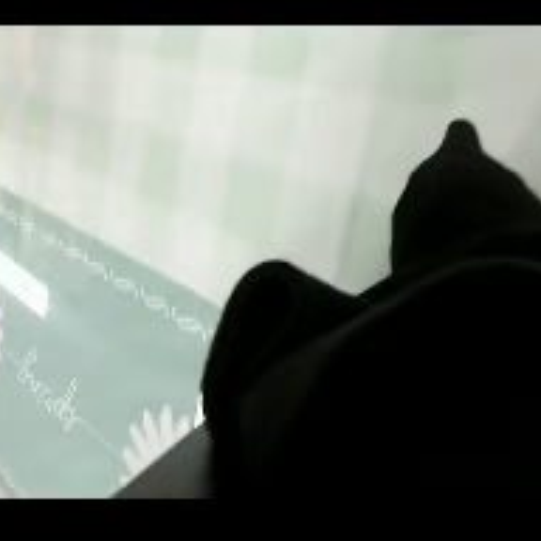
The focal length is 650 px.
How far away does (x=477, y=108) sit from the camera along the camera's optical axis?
241mm

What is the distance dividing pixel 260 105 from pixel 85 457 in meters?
0.286

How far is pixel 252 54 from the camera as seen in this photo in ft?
1.060

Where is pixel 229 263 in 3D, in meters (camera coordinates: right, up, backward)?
(-0.022, 0.004, -0.339)

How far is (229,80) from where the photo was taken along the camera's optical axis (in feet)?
1.101

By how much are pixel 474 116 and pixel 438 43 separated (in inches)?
1.31

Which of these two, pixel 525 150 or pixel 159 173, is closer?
pixel 525 150

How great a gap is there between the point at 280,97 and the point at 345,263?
0.088 metres

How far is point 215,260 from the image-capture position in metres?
0.347

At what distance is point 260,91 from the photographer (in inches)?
12.61

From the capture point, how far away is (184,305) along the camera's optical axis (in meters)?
0.367

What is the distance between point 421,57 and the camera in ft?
0.843

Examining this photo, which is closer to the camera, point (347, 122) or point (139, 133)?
point (347, 122)

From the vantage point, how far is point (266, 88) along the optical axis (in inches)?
12.49

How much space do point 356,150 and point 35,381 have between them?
13.79 inches

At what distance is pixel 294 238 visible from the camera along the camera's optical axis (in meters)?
0.307

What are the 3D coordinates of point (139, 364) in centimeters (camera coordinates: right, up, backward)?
(-8.2, -5.9, -40.1)

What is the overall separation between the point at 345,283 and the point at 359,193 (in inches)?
1.55

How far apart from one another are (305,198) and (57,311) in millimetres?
253

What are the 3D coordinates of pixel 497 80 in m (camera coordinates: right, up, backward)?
(0.080, 0.067, -0.236)
